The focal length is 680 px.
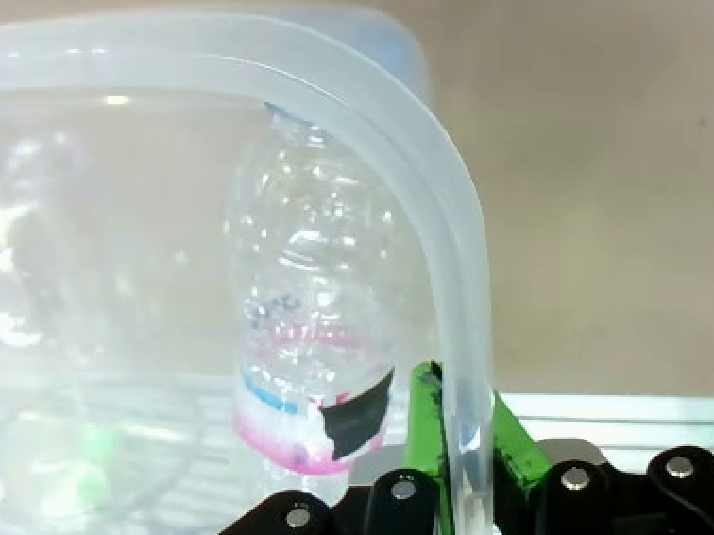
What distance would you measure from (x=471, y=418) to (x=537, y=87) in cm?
21.8

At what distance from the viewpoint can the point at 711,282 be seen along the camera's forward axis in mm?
317

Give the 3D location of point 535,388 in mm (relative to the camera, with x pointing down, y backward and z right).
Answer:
(69, -375, 100)

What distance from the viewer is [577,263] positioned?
1.096 feet

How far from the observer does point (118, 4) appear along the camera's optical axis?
0.34m

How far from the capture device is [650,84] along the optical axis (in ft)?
0.93

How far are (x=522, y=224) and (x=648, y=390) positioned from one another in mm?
124

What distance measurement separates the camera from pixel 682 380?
0.35 meters

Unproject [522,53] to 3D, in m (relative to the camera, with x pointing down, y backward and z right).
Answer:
(-0.097, -0.294, 0.074)

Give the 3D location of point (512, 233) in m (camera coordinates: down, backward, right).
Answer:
(-0.017, -0.336, 0.078)

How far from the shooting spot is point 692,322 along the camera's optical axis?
33.0 cm

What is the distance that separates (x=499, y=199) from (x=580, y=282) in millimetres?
62

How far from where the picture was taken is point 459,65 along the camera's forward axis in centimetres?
30.5

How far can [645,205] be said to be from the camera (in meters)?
0.31

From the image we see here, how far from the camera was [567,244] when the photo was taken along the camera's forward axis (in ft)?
1.08

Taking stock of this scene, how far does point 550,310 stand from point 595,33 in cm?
14.6

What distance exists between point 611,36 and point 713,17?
48 mm
